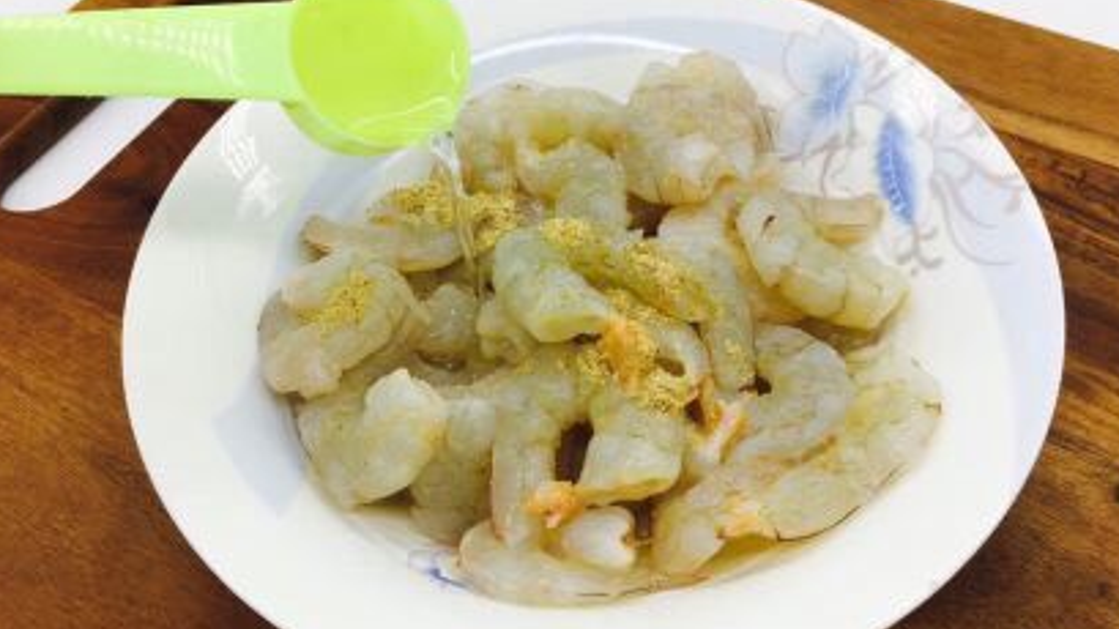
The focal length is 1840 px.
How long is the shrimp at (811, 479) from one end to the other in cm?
approx. 6.8 cm
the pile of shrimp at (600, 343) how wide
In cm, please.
approx. 14.3 cm
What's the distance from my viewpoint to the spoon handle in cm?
approx. 37.1 cm
